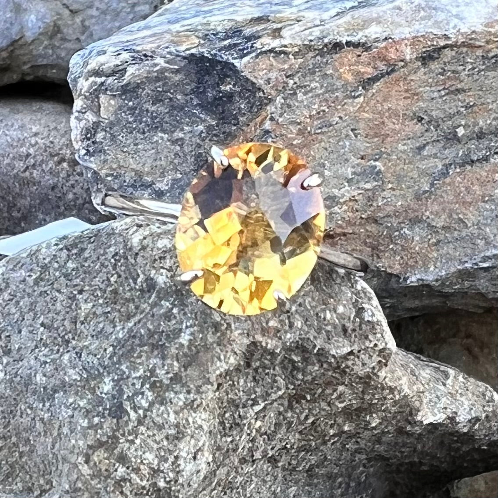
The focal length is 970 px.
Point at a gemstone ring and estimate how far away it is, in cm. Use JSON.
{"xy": [246, 228], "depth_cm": 7.2}
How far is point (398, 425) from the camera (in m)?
0.082
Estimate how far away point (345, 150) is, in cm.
8.9
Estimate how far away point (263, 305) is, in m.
0.072
